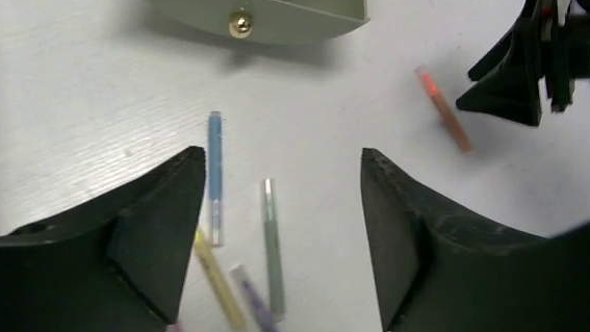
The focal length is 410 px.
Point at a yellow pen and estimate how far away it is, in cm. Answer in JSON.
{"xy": [203, 251], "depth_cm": 33.6}
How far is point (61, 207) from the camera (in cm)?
31.9
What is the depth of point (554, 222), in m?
0.48
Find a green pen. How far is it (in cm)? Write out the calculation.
Location: (275, 272)
Edge pixels: (268, 179), (278, 320)
Size in the image = √((278 - 268)² + (320 - 179)²) = 141 px
Physical size ≈ 11.9 cm
Depth = focal length × physical size / size in the image = 410 × 11.9 / 141 = 34.6 cm
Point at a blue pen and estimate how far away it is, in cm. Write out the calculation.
Location: (214, 117)
Edge pixels: (215, 111), (215, 246)
Size in the image = 246 - 111 = 135 px
Physical size ≈ 11.9 cm
Depth = focal length × physical size / size in the image = 410 × 11.9 / 135 = 36.1 cm
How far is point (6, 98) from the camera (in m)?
0.33
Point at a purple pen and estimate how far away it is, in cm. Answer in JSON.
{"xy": [260, 311], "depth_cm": 33.6}
